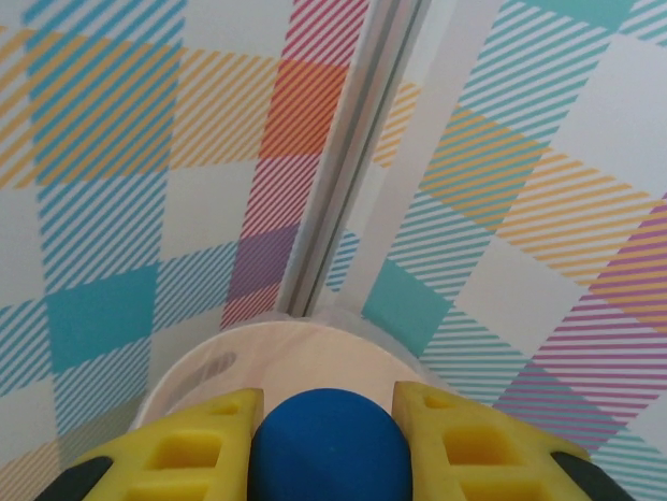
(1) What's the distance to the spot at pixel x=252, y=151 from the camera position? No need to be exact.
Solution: Maybe 0.36 m.
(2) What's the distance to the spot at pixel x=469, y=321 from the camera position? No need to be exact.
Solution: Maybe 0.43 m.
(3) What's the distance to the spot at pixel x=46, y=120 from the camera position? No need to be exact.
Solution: Maybe 0.23 m.
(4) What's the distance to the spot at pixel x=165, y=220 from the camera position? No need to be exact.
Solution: Maybe 0.33 m.
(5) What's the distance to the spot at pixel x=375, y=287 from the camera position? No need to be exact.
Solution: Maybe 0.49 m.
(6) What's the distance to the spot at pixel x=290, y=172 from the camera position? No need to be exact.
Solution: Maybe 0.42 m.
